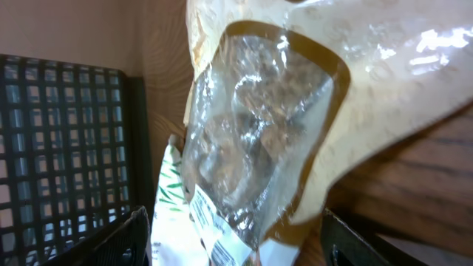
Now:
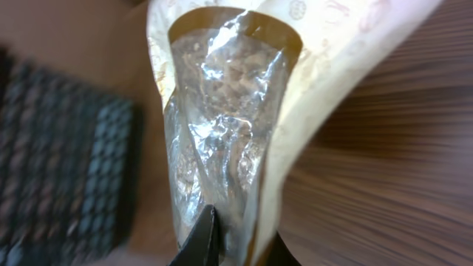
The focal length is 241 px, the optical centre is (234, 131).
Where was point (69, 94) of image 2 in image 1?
[35, 82]
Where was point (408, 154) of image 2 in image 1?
out of view
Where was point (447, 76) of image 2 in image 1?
out of view
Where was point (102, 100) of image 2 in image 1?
[80, 79]
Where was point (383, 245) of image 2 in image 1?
out of view
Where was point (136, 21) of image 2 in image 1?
out of view
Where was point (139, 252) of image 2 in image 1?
hidden
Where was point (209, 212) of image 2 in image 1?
on the gripper
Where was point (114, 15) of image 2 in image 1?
out of view
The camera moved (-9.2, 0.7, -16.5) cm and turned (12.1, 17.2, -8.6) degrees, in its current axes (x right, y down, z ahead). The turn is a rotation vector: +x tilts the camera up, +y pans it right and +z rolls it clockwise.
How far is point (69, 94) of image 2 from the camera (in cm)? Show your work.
In image 1: (35, 82)
Lens distortion: small
With the camera's turn undone = (35, 82) rotated by (-12.1, -17.2, 8.6) degrees = (-107, 80)
Shift in x = -107 - 69 = -176 px
Pixels from centre = -107 - 234 = -341 px
Depth = (focal length · move right - pixels from centre · move ahead) / shift = (241 · (-9.2) - (-341) · (-16.5)) / (-176) = (-2217.2 - 5626.5) / (-176) = -7843.7 / (-176) = 44.6 cm
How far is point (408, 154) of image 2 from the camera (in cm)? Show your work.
In image 1: out of view, so can't triangulate
Depth ≈ 20.9 cm
